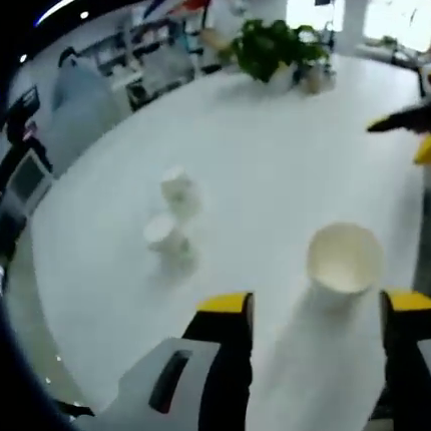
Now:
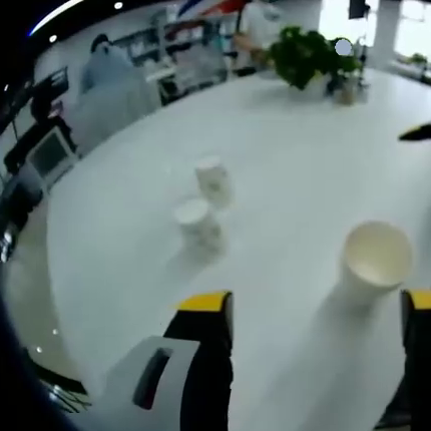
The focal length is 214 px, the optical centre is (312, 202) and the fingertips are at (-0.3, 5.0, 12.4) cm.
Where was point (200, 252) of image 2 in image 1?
[172, 266]
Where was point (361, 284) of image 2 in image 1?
[328, 292]
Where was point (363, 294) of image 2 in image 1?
[335, 298]
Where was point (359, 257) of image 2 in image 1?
[326, 262]
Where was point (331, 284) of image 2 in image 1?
[303, 288]
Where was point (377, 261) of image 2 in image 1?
[346, 265]
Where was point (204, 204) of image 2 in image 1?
[170, 219]
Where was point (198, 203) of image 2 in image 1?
[165, 219]
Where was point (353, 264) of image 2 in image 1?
[320, 272]
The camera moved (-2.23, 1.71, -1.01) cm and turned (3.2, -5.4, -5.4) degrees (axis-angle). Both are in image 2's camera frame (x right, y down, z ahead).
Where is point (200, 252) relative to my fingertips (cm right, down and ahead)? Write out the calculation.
In image 1: (172, 266)
Lens distortion: too large to triangulate
Depth ≈ 25.9 cm
Right of the camera ≈ -15.2 cm
Down from the camera ≈ 6.8 cm
Offset = (right, down, depth) - fingertips = (-15.2, 6.8, 25.9) - (-0.3, 5.0, 12.4) = (-14.9, 1.8, 13.5) cm
If I closed now, would that point be between the fingertips? no
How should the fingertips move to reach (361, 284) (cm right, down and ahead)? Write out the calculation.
In image 1: (328, 292)
Lens distortion: small
Corrected for the turn = (328, 292) rotated by (-3.2, 5.4, 5.4) degrees = (340, 310)
Disparity in y = 310 - 284 = 26 px
Pixels from centre = 310 - 202 = 108 px
Depth = (focal length · move down - pixels from centre · move ahead) / disparity = (214 · 1.71 - 108 · (-1.01)) / 26 = (365.94 - (-109.08)) / 26 = 475.02 / 26 = 18.3 cm
Right of the camera ≈ 4.5 cm
Down from the camera ≈ 7.5 cm
Offset = (right, down, depth) - fingertips = (4.5, 7.5, 18.3) - (-0.3, 5.0, 12.4) = (4.8, 2.5, 5.9) cm
If I closed now, would that point be between the fingertips? no
